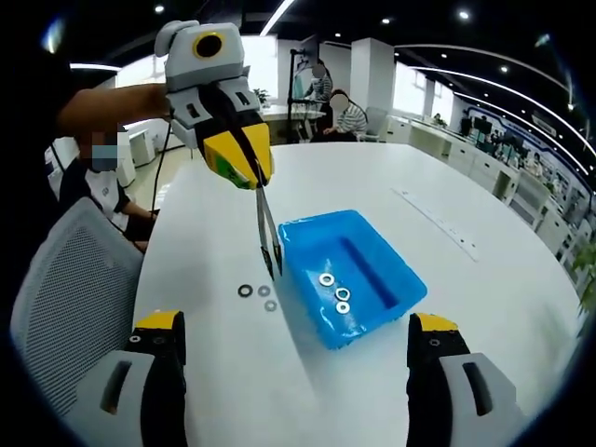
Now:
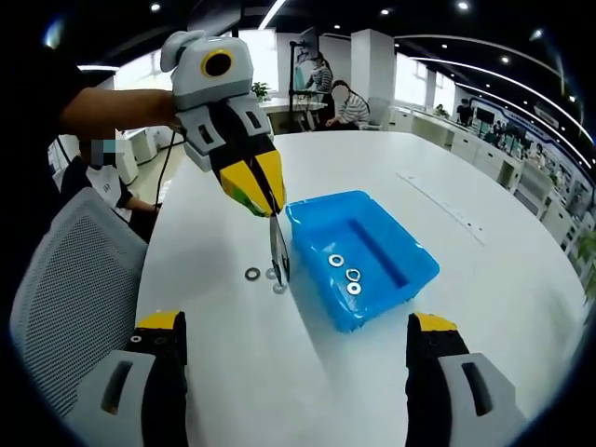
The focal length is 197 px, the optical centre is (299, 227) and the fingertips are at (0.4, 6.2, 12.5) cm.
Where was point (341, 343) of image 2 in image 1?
[329, 359]
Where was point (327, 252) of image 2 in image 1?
[318, 271]
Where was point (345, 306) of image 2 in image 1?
[332, 326]
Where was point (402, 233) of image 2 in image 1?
[392, 254]
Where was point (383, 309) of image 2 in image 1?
[371, 328]
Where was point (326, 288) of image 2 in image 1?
[315, 307]
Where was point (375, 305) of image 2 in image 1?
[364, 325]
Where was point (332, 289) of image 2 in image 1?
[322, 308]
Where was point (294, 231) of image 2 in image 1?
[286, 250]
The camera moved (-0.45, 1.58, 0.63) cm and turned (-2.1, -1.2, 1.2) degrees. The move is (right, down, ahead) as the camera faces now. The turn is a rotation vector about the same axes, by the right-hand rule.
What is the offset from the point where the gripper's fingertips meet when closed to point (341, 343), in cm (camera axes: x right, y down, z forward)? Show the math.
In image 1: (329, 359)
Lens distortion: too large to triangulate
Depth by eye: about 16.5 cm
Right of the camera: about 4.1 cm
Down from the camera: about 11.3 cm
Offset = (right, down, depth) - fingertips = (4.1, 11.3, 16.5) - (0.4, 6.2, 12.5) = (3.7, 5.1, 4.0) cm
Between the fingers? no
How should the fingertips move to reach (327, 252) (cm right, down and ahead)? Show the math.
In image 1: (318, 271)
Lens distortion: small
Corrected for the turn = (318, 271) rotated by (2.1, 1.2, -1.2) degrees = (323, 263)
Parallax in y = 263 - 252 = 11 px
Pixels from centre = 263 - 227 = 36 px
Depth = (focal length * move down - pixels from centre * move ahead) / parallax = (197 * 1.58 - 36 * 0.63) / 11 = (311.26 - 22.68) / 11 = 288.58 / 11 = 26.2 cm
Right of the camera = (x - centre x) * depth / focal length = (327 - 299) * 26.2 / 197 = 3.7 cm
Down from the camera = (y - centre y) * depth / focal length = (252 - 227) * 26.2 / 197 = 3.3 cm
Offset = (right, down, depth) - fingertips = (3.7, 3.3, 26.2) - (0.4, 6.2, 12.5) = (3.3, -2.9, 13.7) cm
Between the fingers? no
